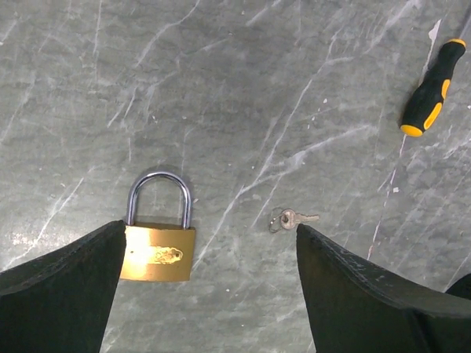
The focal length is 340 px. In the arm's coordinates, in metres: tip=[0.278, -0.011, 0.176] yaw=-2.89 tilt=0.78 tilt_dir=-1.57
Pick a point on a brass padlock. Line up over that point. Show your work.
Brass padlock: at (161, 242)
Going straight down, the gripper lands at: (173, 185)
Gap right in the picture ≈ -0.012 m
Gap up in the picture ≈ -0.050 m
Picture right, in the arm's axes = (cos(yaw), sin(yaw)) = (cos(-2.89), sin(-2.89)) = (-0.969, -0.249)
Picture up, in the arm's axes = (-sin(yaw), cos(yaw)) = (0.249, -0.969)
Move = gap right × picture right + gap up × picture up = -0.012 × (-0.969, -0.249) + (-0.050) × (0.249, -0.969) = (-0.001, 0.051) m
Target = tip + move = (0.278, -0.011) + (-0.001, 0.051) = (0.277, 0.040) m
Distance to move = √((-0.001)² + 0.051²) = 0.051 m
Lined up before the move (within 0.02 m)? 0.051 ≥ 0.02, so no
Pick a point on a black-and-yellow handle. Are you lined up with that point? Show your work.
Black-and-yellow handle: at (421, 110)
Going straight down, the gripper lands at: (173, 185)
Gap right in the picture ≈ 0.234 m
Gap up in the picture ≈ 0.072 m
Picture right, in the arm's axes = (cos(yaw), sin(yaw)) = (cos(-2.89), sin(-2.89)) = (-0.969, -0.249)
Picture up, in the arm's axes = (-sin(yaw), cos(yaw)) = (0.249, -0.969)
Move = gap right × picture right + gap up × picture up = 0.234 × (-0.969, -0.249) + 0.072 × (0.249, -0.969) = (-0.209, -0.128) m
Target = tip + move = (0.278, -0.011) + (-0.209, -0.128) = (0.069, -0.139) m
Distance to move = √((-0.209)² + (-0.128)²) = 0.245 m
Lined up (within 0.02 m)? 0.245 ≥ 0.02, so no
